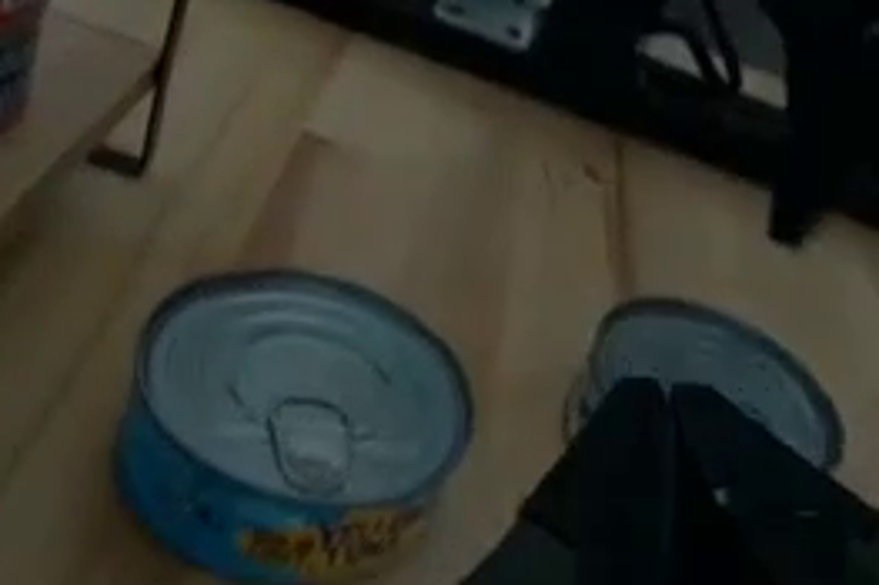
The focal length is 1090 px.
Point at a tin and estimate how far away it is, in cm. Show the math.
Position in the image: (299, 416)
Edges: (136, 395), (452, 468)
Apparent size = √((452 − 136)² + (468 − 395)²) = 324 px
Real size ≈ 7.6 cm
Distance = focal length × real size ÷ apparent size = 1090 × 7.6 ÷ 324 = 25.6 cm
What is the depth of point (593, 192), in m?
0.495
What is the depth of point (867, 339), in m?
0.482
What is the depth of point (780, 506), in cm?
7.7
